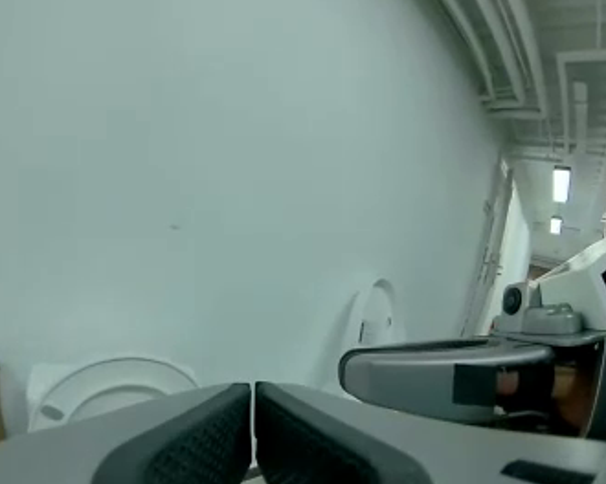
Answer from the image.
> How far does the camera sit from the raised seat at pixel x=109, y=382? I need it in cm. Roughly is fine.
around 40 centimetres
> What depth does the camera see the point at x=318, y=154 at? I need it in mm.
around 955 millimetres
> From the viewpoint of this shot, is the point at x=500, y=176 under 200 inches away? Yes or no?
yes
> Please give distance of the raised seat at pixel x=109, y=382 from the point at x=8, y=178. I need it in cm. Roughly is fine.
around 48 centimetres
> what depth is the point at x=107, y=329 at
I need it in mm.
around 569 millimetres
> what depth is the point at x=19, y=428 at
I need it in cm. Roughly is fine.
around 41 centimetres
